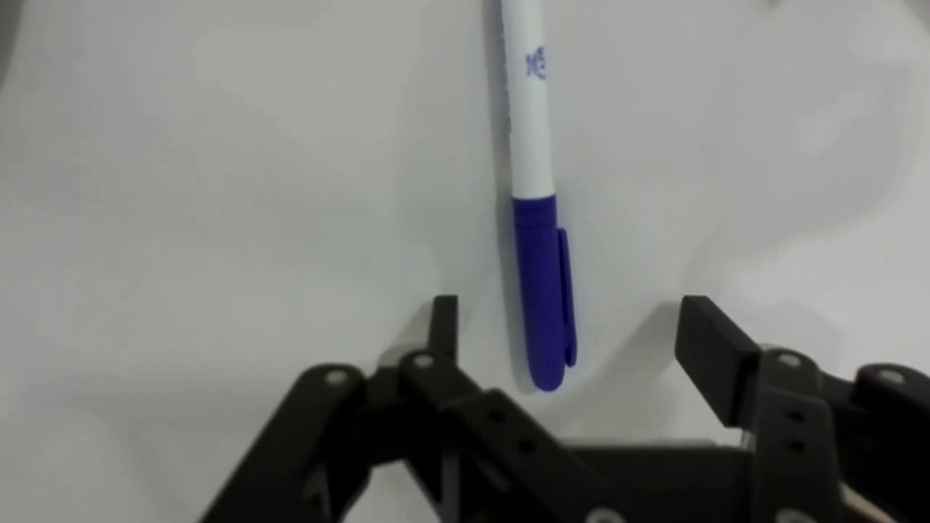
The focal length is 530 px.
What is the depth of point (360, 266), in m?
0.163
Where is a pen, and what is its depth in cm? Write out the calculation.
Position in the image: (533, 174)
Edges: (512, 197), (555, 192)
Size in pixels = √((555 − 512)² + (197 − 192)²) = 43 px
Physical size ≈ 1.2 cm
Distance = focal length × physical size ÷ size in pixels = 530 × 1.2 ÷ 43 = 14.8 cm
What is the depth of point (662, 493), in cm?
8.5
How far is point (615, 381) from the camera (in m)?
0.180
